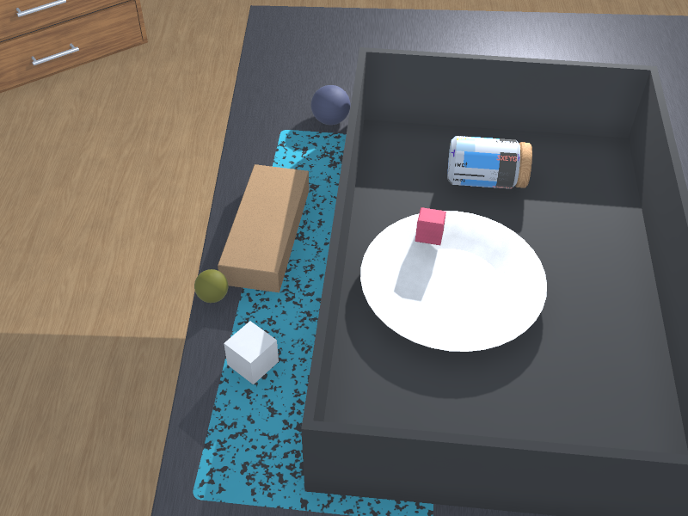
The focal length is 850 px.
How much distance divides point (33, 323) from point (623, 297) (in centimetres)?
137.2

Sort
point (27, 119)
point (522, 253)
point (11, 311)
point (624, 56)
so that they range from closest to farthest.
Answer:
point (522, 253)
point (624, 56)
point (11, 311)
point (27, 119)

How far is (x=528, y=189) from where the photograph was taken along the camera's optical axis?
45.25 inches

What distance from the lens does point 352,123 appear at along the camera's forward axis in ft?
3.47

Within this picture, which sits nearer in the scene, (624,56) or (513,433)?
(513,433)

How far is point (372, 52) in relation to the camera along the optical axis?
3.806 feet

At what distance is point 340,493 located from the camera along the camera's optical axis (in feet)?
2.79

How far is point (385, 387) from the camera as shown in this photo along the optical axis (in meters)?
0.94

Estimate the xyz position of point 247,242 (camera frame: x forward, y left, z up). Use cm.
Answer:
(103.3, 11.7, 1.8)

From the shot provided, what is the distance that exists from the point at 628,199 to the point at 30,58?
1.91 m

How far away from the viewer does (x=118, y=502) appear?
64.28 inches

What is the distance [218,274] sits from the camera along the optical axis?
1.00 meters

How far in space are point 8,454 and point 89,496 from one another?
0.20 m

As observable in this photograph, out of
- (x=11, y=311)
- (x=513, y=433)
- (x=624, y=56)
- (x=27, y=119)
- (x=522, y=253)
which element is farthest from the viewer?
(x=27, y=119)

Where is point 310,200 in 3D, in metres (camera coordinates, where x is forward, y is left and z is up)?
(1.136, 0.045, 0.076)

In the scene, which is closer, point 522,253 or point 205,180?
point 522,253

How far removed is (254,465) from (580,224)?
1.731 feet

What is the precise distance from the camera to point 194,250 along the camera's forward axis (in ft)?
6.80

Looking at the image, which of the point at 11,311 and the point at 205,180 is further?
the point at 205,180

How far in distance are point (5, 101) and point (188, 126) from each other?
554mm

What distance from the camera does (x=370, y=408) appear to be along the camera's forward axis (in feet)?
3.01

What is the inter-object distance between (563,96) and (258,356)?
0.58m

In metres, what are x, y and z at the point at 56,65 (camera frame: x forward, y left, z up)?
(2.520, 0.851, 0.569)
